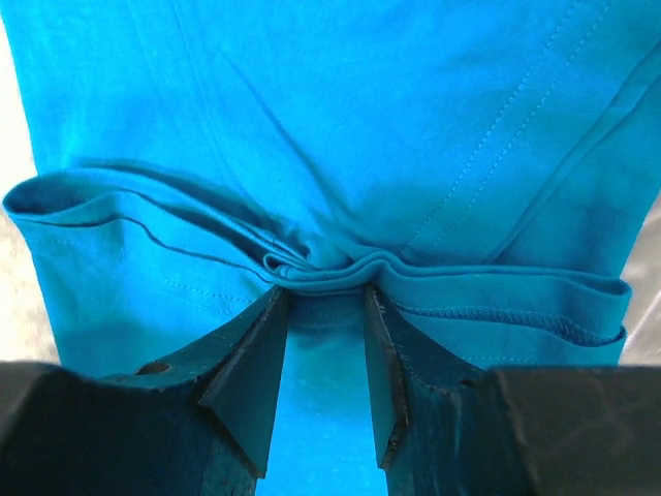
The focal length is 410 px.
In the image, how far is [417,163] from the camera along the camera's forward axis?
0.474ft

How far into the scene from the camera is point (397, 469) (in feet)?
0.23

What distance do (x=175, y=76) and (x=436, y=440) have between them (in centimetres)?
14.2

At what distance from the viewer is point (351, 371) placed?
0.17m

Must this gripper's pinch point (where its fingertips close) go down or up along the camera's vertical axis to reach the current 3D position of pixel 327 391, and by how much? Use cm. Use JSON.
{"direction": "down", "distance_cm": 4.2}

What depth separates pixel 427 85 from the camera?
5.56 inches

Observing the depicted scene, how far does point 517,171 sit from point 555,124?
0.02 meters

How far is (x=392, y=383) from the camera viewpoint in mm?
74

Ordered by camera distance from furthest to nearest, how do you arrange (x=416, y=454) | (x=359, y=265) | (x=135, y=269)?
1. (x=135, y=269)
2. (x=359, y=265)
3. (x=416, y=454)

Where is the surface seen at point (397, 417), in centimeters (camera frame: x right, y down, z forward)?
(1.0, 2.9, 6.8)

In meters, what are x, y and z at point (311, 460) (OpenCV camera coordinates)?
(-0.012, 0.097, 0.182)

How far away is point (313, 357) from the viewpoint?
16.3cm

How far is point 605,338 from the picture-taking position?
0.14 meters

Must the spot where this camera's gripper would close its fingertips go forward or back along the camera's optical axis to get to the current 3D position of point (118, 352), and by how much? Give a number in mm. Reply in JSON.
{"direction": "forward", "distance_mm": 32}

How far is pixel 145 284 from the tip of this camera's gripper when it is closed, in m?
0.08

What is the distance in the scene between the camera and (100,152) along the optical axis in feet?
0.49

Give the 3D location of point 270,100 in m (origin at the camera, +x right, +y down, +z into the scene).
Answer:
(-0.024, -0.050, 0.139)

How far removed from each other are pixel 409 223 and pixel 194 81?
0.294ft

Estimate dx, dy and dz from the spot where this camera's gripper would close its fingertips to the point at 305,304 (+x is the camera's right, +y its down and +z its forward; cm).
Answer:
(-0.7, 0.3, 0.2)

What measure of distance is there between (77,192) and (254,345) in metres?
0.11

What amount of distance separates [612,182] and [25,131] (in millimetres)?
227

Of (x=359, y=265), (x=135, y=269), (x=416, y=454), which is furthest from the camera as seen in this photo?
(x=135, y=269)

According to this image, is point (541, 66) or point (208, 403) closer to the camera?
point (208, 403)

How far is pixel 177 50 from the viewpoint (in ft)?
0.45

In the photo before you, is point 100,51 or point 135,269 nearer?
point 100,51

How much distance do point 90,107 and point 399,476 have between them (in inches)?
6.17
